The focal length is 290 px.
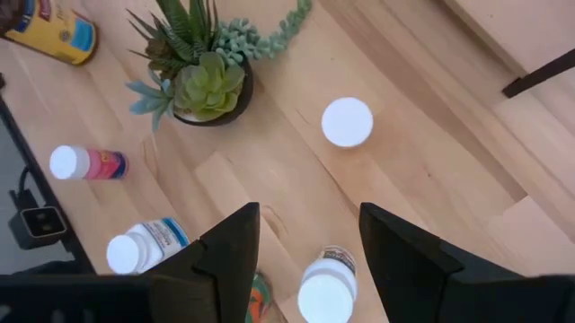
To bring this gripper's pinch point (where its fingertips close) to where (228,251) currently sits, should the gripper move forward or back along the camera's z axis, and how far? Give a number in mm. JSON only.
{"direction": "back", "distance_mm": 40}

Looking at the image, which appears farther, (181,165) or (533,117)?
(181,165)

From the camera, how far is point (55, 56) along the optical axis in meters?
0.385

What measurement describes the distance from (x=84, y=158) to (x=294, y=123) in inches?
9.53

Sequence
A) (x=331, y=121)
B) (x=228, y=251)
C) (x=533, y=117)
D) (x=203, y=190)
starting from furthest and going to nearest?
(x=203, y=190) → (x=533, y=117) → (x=331, y=121) → (x=228, y=251)

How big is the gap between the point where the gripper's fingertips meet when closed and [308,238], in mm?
230

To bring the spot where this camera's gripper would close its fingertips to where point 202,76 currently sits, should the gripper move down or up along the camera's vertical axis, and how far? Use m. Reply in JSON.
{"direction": "up", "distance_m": 0.103}

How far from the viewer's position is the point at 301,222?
332 mm

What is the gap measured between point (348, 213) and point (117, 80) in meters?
0.360

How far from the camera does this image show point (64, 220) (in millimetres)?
407

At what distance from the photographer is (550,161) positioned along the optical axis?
0.278m

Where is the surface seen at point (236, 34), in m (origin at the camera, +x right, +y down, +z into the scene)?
(-0.051, -0.133, 0.298)

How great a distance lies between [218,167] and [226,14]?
0.194m

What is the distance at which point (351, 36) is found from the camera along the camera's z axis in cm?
32.8

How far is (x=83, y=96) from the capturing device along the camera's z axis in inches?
16.51

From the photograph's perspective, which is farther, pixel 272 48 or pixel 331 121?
pixel 272 48

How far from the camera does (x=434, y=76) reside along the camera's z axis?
0.306m

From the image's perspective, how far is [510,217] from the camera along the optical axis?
0.284m

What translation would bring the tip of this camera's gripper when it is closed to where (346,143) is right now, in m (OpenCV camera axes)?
(0.042, -0.037, 0.149)

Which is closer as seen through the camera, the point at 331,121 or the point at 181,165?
the point at 331,121

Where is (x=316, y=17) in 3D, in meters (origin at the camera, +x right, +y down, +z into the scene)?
(0.036, -0.171, 0.339)

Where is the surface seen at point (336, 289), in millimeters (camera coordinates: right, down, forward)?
(39, 99, 228)

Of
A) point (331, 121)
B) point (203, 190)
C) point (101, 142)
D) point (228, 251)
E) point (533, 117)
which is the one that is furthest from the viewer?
point (101, 142)

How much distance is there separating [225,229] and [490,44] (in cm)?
29.8

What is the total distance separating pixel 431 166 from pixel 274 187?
0.563 feet

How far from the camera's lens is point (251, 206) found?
0.101 meters

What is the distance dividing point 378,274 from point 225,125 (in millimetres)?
302
